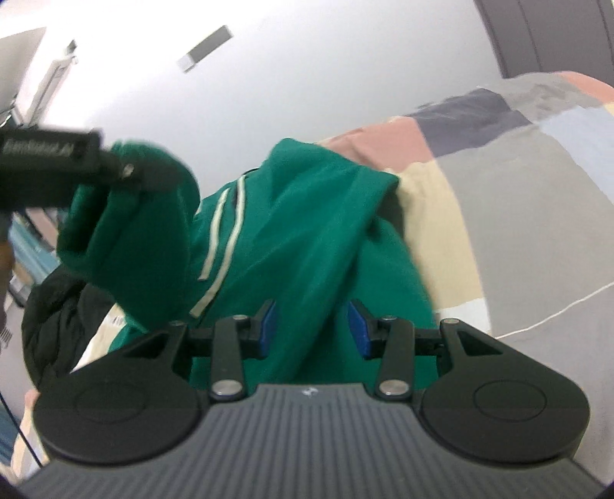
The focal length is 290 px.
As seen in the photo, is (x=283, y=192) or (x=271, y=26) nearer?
(x=283, y=192)

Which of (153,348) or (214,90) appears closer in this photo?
(153,348)

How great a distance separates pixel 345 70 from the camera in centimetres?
128.7

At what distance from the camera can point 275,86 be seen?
4.565 feet

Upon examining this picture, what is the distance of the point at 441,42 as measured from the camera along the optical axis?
108.7 centimetres

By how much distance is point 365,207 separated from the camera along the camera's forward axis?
0.872 feet

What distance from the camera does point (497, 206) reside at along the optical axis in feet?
0.713

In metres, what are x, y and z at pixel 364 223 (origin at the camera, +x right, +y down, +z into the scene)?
(0.047, -0.018, 0.255)

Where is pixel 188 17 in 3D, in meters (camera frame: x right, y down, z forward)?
(-0.708, -1.284, 1.131)

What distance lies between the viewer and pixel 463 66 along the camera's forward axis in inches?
45.02

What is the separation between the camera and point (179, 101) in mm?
1485

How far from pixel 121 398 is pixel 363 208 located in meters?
0.247

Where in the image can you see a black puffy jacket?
(57, 318)

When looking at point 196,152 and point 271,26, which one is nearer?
point 271,26

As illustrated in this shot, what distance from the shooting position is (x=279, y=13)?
1.118m

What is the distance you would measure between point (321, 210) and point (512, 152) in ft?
0.775

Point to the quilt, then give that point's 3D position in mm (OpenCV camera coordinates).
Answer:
(517,191), at (192, -48, 214)

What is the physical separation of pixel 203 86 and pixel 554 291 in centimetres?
178.3

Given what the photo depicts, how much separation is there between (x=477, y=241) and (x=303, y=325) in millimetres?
156
